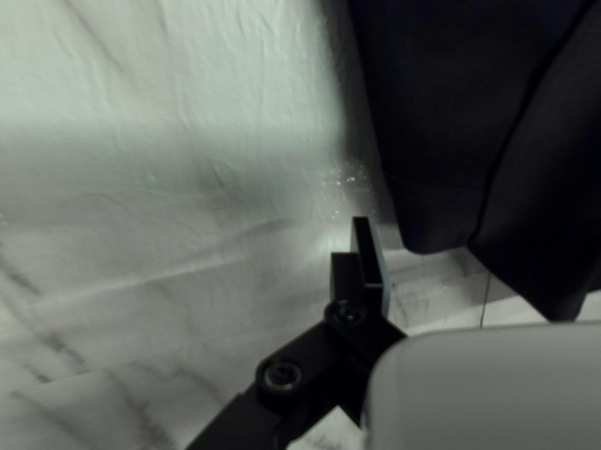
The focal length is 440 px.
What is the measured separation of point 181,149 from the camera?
0.481ft

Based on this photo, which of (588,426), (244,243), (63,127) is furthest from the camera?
(244,243)

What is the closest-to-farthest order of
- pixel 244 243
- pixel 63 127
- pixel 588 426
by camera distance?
pixel 588 426
pixel 63 127
pixel 244 243

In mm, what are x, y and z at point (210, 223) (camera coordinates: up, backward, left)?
(0, -165, 33)

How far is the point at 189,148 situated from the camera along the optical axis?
147mm

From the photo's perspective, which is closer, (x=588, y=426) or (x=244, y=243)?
(x=588, y=426)

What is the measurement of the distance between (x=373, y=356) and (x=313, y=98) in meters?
0.089

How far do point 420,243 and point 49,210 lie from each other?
0.432 ft

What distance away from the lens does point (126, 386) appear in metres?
0.204

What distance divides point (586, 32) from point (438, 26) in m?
0.048

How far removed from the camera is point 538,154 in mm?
155

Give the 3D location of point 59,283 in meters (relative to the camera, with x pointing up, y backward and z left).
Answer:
(-0.022, -0.166, 0.090)

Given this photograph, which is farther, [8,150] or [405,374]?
[8,150]

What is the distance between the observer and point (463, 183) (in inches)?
6.24

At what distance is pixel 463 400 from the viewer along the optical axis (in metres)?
0.067

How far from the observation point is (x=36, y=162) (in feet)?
0.459

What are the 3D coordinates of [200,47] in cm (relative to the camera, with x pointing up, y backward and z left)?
(5.2, -13.1, 3.0)

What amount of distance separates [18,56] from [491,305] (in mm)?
222

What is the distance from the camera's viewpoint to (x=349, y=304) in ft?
0.355

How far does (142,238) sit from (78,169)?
33mm

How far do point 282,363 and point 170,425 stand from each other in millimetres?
161

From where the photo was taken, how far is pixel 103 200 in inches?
5.96

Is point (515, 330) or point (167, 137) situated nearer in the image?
point (515, 330)
